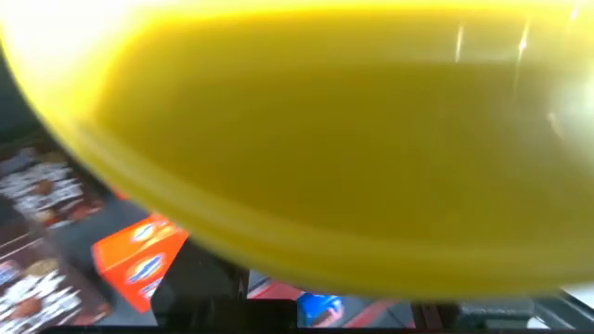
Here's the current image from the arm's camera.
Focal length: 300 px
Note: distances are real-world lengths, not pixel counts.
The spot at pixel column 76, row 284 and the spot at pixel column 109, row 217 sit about 18 centimeters from each other.
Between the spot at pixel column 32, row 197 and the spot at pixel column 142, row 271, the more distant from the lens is the spot at pixel column 32, row 197.
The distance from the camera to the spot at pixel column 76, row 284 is 30 centimeters.
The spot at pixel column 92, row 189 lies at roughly 45 centimeters from the camera.
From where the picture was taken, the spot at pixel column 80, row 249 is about 42 centimeters away.
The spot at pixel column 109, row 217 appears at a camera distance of 46 centimeters.
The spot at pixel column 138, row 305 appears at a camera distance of 35 centimeters.
